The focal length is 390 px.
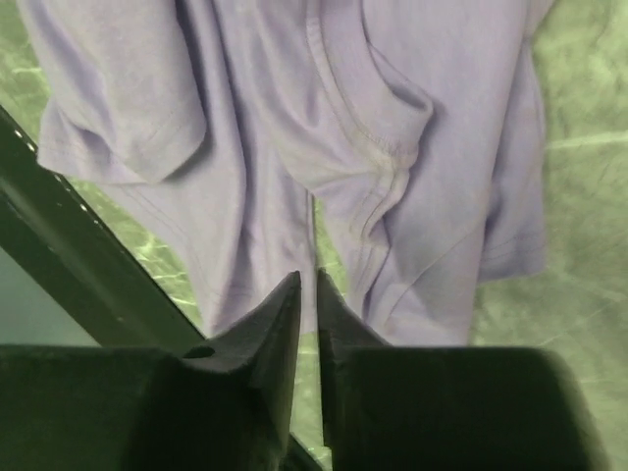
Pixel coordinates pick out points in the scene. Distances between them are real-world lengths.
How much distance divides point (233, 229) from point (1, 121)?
0.19 m

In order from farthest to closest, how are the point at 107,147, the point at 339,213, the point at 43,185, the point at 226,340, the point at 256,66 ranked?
1. the point at 43,185
2. the point at 107,147
3. the point at 339,213
4. the point at 256,66
5. the point at 226,340

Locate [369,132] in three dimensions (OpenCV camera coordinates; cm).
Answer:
(2.1, -4.5, 17.2)

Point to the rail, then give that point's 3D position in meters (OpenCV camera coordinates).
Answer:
(78, 245), at (-0.189, 0.010, 0.298)

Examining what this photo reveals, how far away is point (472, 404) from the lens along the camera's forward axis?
31 millimetres

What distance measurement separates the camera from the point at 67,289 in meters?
0.33

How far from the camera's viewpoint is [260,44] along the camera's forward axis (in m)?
0.17

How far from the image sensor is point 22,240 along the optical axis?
1.035 feet

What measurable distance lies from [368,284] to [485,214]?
7.0 cm

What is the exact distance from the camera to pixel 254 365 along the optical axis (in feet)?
0.25

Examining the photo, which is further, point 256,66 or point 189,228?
point 189,228

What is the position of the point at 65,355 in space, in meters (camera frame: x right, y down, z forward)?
(-0.023, 0.011, 0.034)

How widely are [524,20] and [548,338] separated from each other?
16.4 centimetres

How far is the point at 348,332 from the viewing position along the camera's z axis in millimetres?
89

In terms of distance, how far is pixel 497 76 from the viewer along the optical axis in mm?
143

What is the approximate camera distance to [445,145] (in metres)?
0.17

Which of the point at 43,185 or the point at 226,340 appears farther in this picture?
the point at 43,185

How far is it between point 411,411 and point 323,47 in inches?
6.67
